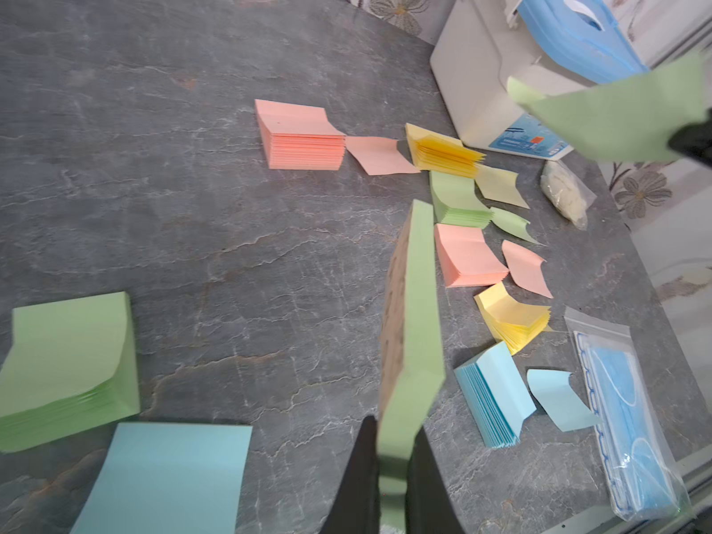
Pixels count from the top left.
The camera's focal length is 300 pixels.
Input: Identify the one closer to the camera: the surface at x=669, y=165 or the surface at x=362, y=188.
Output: the surface at x=362, y=188
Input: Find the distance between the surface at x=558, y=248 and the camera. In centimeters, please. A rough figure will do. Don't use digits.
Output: forty-six centimetres
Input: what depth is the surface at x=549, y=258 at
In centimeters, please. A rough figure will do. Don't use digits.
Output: forty-four centimetres
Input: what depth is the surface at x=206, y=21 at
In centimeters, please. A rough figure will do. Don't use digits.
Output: thirty-five centimetres
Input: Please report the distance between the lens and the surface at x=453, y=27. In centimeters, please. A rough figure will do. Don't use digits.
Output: forty-four centimetres
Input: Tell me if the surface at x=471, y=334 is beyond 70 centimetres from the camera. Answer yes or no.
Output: no
